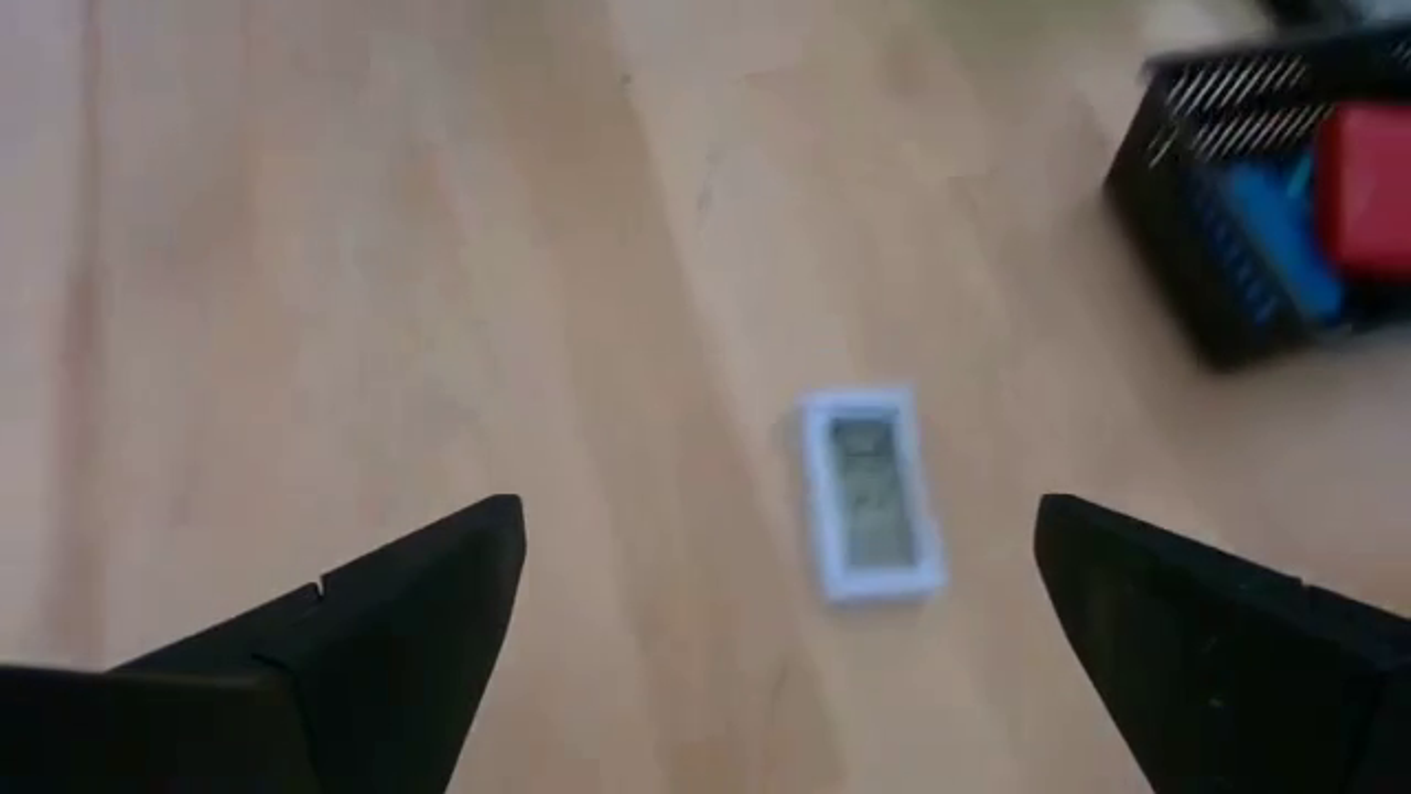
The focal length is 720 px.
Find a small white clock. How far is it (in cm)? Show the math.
Location: (878, 550)
Edges: (854, 388), (886, 597)
Apparent size = sqrt((886 - 854)^2 + (597 - 388)^2) = 211 px
Real size ≈ 6.3 cm
Depth = focal length * real size / apparent size = 720 * 6.3 / 211 = 21.5 cm
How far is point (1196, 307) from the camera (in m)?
0.245
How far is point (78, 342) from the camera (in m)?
0.220
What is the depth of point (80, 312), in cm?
22.4
